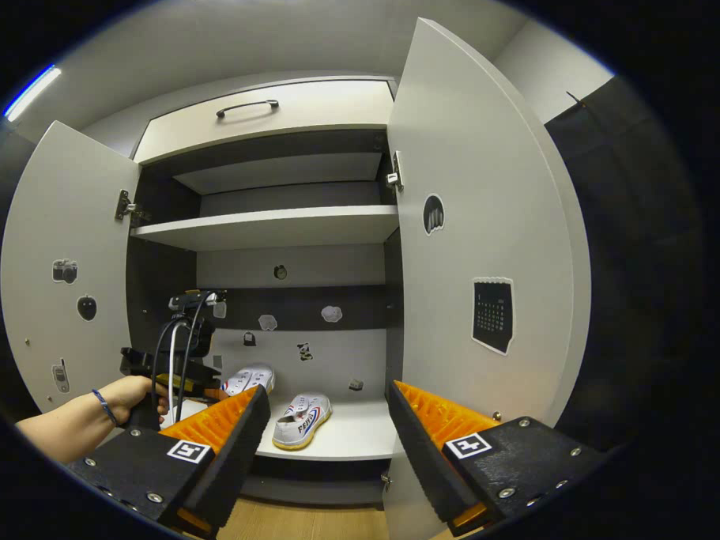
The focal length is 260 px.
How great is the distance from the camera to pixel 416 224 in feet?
0.871

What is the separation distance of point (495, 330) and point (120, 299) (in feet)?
1.752

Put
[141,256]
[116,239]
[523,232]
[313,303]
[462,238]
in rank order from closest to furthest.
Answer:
[523,232] < [462,238] < [116,239] < [141,256] < [313,303]

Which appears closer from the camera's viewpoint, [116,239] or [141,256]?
[116,239]

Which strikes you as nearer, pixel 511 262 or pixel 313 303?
pixel 511 262

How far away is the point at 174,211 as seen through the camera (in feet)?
1.549

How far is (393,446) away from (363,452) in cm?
5.9

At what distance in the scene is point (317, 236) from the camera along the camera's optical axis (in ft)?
1.627

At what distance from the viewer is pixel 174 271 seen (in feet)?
1.606

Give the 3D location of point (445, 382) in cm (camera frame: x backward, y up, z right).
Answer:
(-18.2, -10.3, 7.3)

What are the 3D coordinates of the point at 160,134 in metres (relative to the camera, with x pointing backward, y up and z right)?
(-0.329, 0.328, -0.399)

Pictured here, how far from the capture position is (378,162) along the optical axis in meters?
0.492

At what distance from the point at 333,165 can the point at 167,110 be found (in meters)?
0.445

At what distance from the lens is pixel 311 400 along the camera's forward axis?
0.506 metres

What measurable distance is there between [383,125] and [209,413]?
0.440 m

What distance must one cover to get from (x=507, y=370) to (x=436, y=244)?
0.136 metres

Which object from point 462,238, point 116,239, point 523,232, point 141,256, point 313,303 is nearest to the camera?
point 523,232

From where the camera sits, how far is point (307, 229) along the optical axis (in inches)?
17.19

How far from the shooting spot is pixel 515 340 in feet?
0.343

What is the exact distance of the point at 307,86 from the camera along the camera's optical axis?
35.4 cm

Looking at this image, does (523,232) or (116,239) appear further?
(116,239)

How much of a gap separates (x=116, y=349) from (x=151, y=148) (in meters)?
0.458

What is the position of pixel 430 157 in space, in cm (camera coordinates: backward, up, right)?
(-20.5, 11.5, 6.8)
